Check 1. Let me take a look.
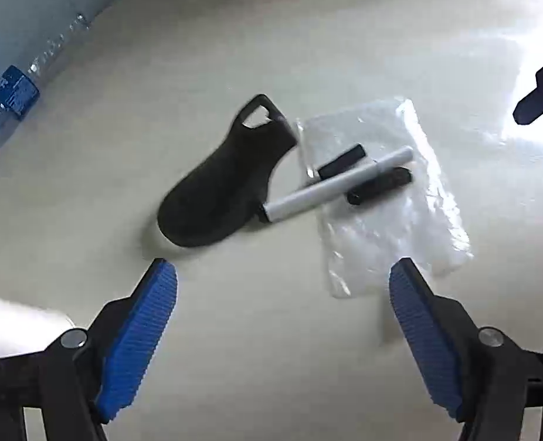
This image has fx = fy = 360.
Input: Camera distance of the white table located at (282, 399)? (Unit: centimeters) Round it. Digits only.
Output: 21
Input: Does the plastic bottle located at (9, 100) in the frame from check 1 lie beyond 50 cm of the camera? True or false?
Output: False
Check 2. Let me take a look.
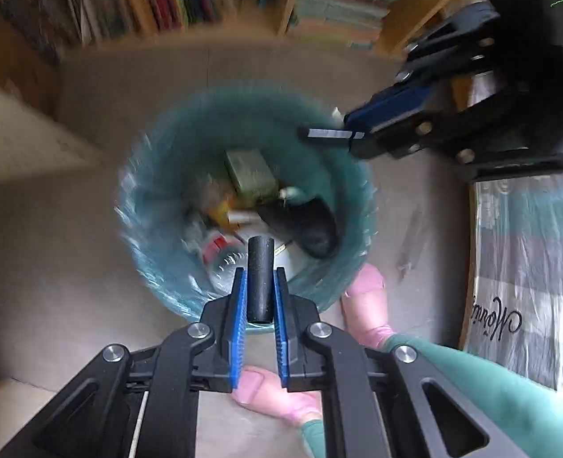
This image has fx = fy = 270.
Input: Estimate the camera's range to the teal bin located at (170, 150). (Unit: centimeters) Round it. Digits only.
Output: 28
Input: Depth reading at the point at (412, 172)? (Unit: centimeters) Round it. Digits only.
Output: 58
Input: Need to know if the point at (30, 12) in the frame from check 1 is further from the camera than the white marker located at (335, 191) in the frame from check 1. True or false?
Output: True
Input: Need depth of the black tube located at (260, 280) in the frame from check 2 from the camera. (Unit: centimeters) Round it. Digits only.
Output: 12
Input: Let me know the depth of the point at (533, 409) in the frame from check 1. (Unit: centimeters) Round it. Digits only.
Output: 17
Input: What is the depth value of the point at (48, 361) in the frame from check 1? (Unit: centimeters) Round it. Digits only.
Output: 7
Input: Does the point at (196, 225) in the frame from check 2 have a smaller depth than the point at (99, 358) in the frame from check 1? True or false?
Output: False
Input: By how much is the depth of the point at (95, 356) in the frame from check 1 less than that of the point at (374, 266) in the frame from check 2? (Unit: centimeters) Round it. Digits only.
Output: 49
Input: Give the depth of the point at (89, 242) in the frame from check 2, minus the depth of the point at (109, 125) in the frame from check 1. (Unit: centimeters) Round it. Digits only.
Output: 11
